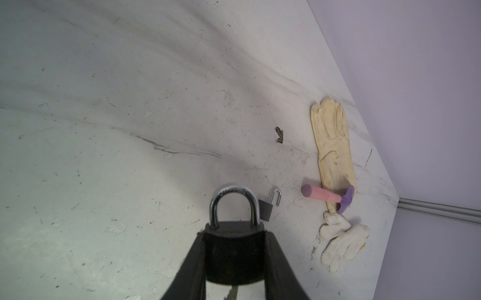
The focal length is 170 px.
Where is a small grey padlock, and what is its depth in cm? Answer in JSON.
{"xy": [266, 206], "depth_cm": 29.3}
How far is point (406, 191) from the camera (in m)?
0.614
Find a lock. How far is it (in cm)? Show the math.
Position in the image: (234, 240)
Edge pixels: (203, 233), (265, 235)
Size in the image = sqrt((265 - 203)**2 + (235 - 233)**2) = 62 px
True size ~ 3.1 cm
Depth = focal length * true size / size in the image = 170 * 3.1 / 62 = 8.5 cm
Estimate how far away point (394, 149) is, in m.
0.529
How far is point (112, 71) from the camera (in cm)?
19.7
